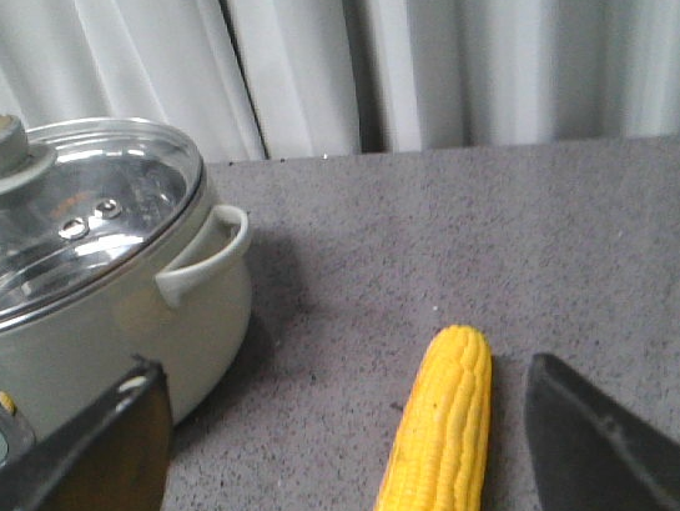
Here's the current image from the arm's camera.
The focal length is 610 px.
What's the camera depth reading for point (505, 426)? ~36.2 cm.
Estimate the real-world distance between point (552, 341) and point (505, 426). ~7.5 cm.
Need depth of point (394, 480) from the camera. ~30.0 cm.
